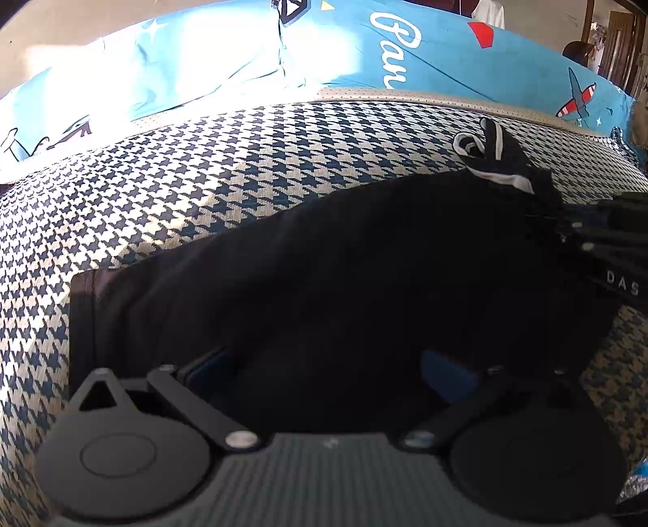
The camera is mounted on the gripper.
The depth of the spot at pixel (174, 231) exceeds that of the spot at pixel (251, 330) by 2 in.
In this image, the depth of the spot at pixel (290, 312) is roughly 6 in.
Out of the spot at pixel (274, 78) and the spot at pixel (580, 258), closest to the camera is the spot at pixel (580, 258).
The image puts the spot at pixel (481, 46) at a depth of 14 in.
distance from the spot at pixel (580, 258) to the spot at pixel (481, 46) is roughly 17 in
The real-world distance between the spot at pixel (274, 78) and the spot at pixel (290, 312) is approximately 14 in.
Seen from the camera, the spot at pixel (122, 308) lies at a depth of 6 in.
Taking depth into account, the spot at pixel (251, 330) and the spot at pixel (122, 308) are 3 in apart.
